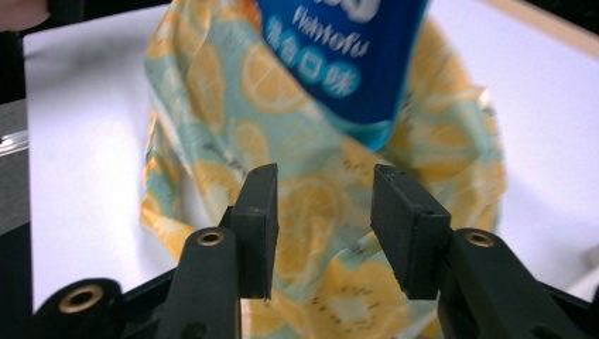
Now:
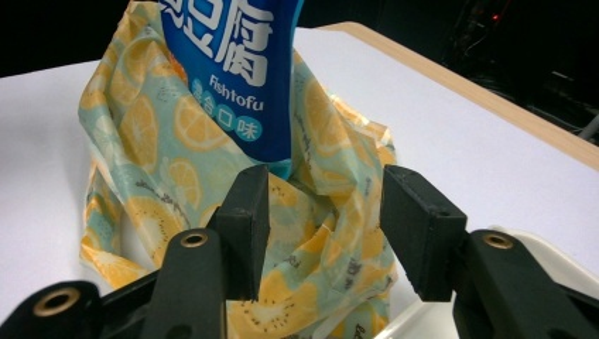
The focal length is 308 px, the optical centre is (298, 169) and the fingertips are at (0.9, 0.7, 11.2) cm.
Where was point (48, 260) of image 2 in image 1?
[110, 220]
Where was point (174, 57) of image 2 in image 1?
out of view
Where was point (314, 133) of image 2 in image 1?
[419, 85]
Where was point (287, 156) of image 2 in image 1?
[386, 116]
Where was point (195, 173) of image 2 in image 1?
[264, 139]
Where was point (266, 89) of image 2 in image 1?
[376, 22]
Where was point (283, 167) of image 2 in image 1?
[376, 131]
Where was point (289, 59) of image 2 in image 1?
out of view
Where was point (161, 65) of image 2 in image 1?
[229, 7]
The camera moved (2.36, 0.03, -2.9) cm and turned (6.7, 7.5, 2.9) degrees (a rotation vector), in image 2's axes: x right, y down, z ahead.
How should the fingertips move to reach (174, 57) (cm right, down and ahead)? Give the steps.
Same point in image 1: out of view, so can't triangulate
Estimated depth ~ 19.9 cm
Right of the camera = (x - centre x) * depth / focal length = (174 - 298) * 19.9 / 308 = -8.0 cm
Down from the camera = (y - centre y) * depth / focal length = (57 - 169) * 19.9 / 308 = -7.2 cm
From the fingertips = (right, down, depth) - fingertips = (-8.0, -7.2, 19.9) - (0.9, 0.7, 11.2) = (-8.9, -7.9, 8.7) cm
Between the fingers? no
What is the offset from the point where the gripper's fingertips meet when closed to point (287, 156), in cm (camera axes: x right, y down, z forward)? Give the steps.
Same point in image 1: (386, 116)
Lens distortion: small
Corrected for the turn = (386, 116) rotated by (-6.7, -7.5, -2.9) degrees = (341, 150)
Shift in x = 341 - 287 = 54 px
Pixels from centre = 341 - 298 = 43 px
Depth = (focal length * move right - pixels from centre * move ahead) / shift = (308 * 2.36 - 43 * (-2.9)) / 54 = (726.88 - (-124.7)) / 54 = 851.58 / 54 = 15.8 cm
Right of the camera = (x - centre x) * depth / focal length = (287 - 298) * 15.8 / 308 = -0.6 cm
Down from the camera = (y - centre y) * depth / focal length = (156 - 169) * 15.8 / 308 = -0.7 cm
From the fingertips = (right, down, depth) - fingertips = (-0.6, -0.7, 15.8) - (0.9, 0.7, 11.2) = (-1.5, -1.4, 4.6) cm
Between the fingers? no
